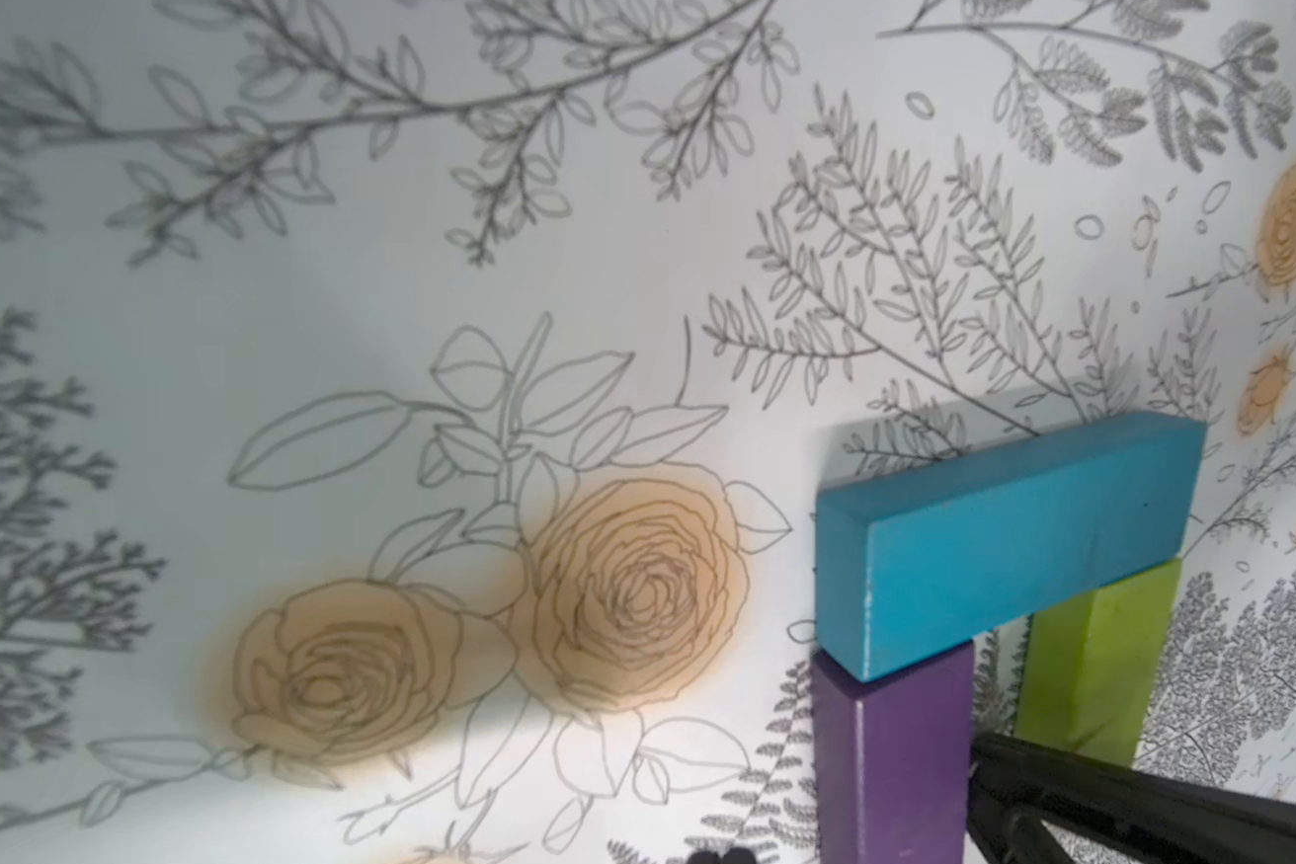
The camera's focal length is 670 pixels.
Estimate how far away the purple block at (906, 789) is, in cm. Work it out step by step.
Physical size: about 3.1 cm
Edges: (816, 794), (967, 787)
Size in pixels = sqrt((967 - 816)^2 + (794 - 787)^2) = 151 px
Distance from the camera = focal length * physical size / size in pixels = 670 * 3.1 / 151 = 13.8 cm
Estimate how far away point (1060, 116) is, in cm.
11.5
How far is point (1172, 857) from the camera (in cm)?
12.9
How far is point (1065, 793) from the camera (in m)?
0.135
